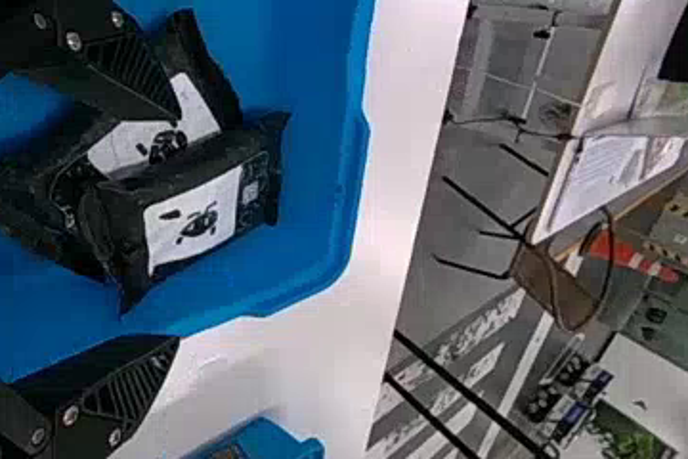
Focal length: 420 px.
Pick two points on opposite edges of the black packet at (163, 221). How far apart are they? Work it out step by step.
Physical size ≈ 12.9 cm
Edge pixels: (96, 255), (280, 163)
Size in the image = √((280 − 96)² + (255 − 163)²) = 206 px
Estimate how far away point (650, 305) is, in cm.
899.6
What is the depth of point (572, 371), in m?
7.783
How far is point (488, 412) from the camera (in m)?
1.711
